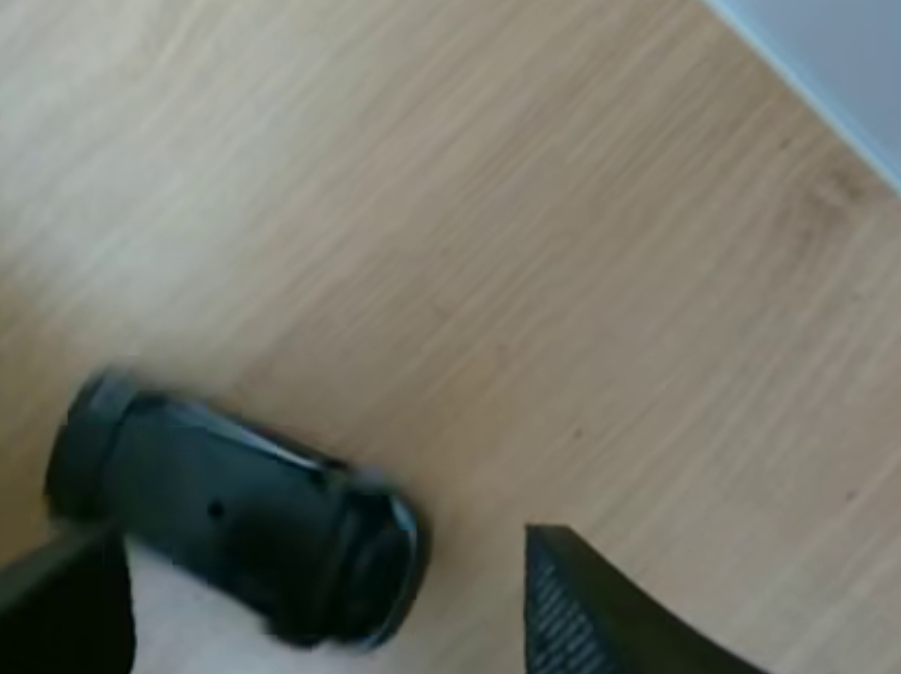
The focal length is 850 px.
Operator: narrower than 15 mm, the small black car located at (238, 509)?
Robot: No
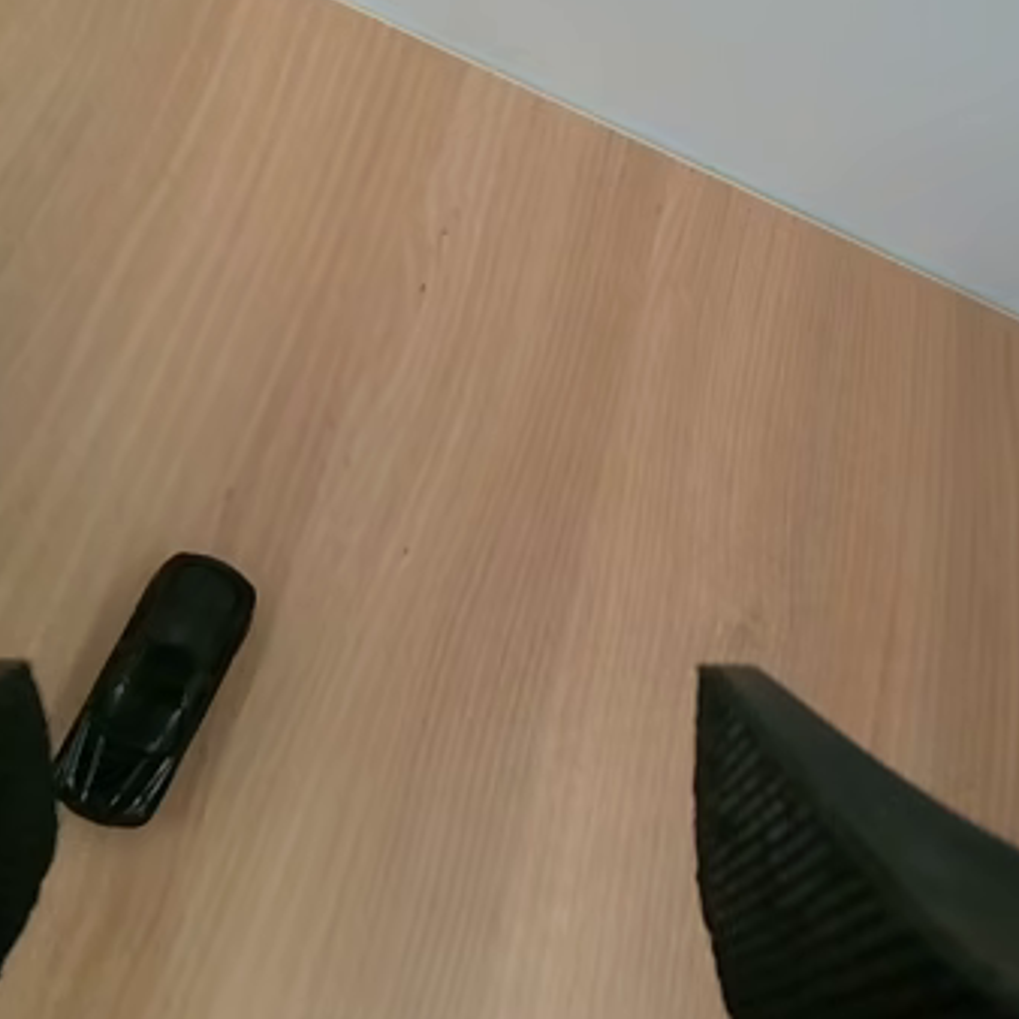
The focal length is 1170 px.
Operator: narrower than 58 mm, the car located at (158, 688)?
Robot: Yes
